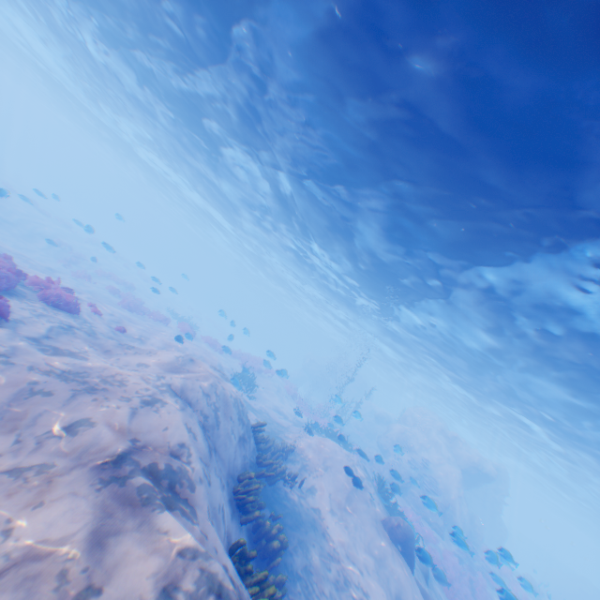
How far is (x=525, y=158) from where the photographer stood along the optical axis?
7434 mm

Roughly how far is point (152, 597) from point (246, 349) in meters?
57.4

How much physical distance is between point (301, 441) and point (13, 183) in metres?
48.9

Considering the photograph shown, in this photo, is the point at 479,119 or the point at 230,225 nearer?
the point at 479,119

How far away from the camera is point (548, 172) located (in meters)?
7.34

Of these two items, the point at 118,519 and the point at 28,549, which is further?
the point at 118,519

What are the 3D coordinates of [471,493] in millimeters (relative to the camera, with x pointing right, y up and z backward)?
(18802, -21275, -32969)

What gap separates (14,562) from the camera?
109 inches

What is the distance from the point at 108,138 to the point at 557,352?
5507cm

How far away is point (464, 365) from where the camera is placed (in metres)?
23.0

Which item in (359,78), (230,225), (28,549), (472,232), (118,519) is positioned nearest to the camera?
(28,549)

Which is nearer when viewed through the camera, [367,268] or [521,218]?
[521,218]

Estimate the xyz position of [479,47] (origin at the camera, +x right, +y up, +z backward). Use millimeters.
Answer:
(3710, 5221, -6199)

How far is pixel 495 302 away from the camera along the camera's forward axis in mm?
13391

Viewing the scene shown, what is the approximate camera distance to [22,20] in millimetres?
24219

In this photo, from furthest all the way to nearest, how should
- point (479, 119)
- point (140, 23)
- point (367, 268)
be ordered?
point (367, 268), point (140, 23), point (479, 119)

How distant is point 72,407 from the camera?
200 inches

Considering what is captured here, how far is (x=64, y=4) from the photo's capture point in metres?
17.0

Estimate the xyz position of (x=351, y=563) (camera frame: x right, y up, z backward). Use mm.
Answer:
(1728, -8927, -10148)

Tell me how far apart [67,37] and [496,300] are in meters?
31.7

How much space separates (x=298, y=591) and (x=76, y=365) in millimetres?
8139

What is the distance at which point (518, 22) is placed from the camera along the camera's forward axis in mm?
5508

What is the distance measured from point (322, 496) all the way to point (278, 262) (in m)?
27.6
